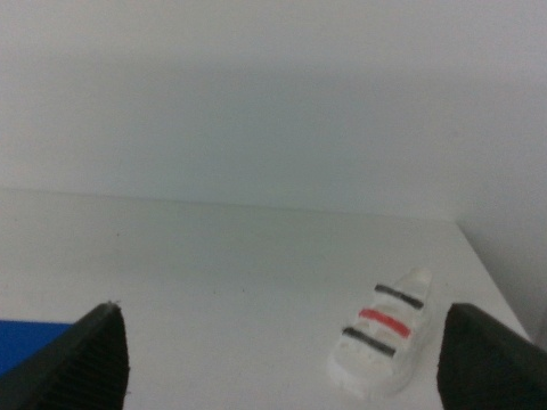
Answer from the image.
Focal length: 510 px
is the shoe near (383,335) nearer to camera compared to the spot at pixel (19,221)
yes
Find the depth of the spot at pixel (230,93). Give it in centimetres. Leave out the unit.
60.1
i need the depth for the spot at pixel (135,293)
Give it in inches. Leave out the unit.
18.2
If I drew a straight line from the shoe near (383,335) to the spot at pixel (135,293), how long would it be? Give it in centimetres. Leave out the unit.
22.0
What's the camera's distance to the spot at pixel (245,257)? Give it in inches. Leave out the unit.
21.2
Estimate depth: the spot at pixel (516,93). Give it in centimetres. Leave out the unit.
59.5
